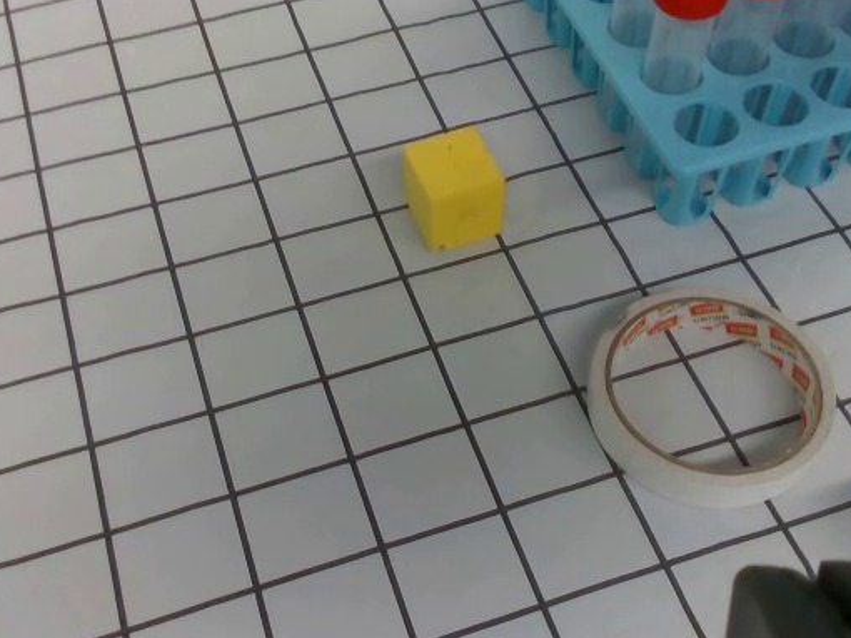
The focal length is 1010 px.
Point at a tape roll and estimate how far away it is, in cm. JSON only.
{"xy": [710, 311], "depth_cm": 43.1}
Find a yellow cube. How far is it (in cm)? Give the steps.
Pixel: (454, 179)
Endpoints: (437, 135), (472, 241)
Apparent size = √((472 − 437)² + (241 − 135)²) = 112 px
Actual size ≈ 5.0 cm
Depth = focal length × actual size / apparent size = 1010 × 5.0 / 112 = 45.1 cm
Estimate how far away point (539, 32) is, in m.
0.56
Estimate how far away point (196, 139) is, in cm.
51.7
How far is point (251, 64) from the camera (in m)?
0.55
